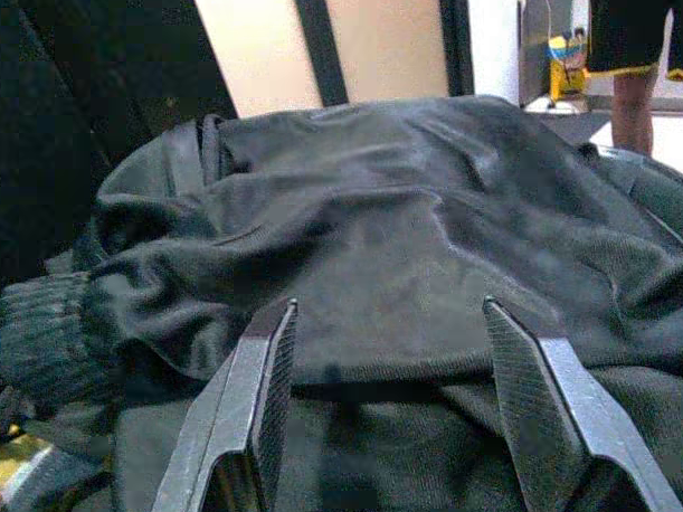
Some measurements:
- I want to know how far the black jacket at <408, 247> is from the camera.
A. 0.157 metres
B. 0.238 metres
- A
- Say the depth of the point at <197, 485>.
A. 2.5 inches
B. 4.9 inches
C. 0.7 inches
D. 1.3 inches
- A
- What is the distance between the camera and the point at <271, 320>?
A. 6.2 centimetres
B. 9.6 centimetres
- B
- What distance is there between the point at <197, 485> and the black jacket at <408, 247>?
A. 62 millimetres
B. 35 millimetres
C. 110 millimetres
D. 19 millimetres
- C
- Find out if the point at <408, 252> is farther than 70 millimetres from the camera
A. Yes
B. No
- A
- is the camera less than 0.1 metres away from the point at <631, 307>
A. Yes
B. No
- B
